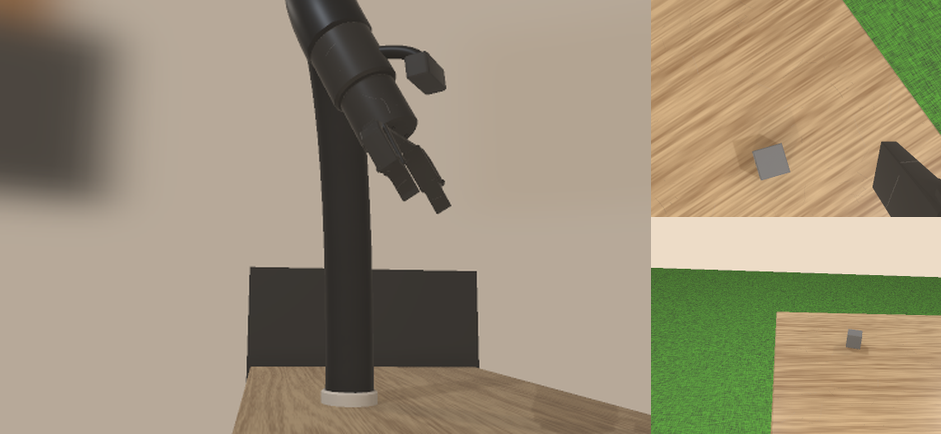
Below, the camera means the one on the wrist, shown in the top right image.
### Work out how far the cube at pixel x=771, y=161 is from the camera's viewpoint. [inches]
13.2 inches

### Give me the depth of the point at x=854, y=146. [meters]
0.377 meters

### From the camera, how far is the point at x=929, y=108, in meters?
1.360 meters

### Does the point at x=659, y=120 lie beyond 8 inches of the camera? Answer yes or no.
yes

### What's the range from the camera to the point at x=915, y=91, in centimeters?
136.1 centimeters

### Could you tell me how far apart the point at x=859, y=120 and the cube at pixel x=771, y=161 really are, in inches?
4.1 inches

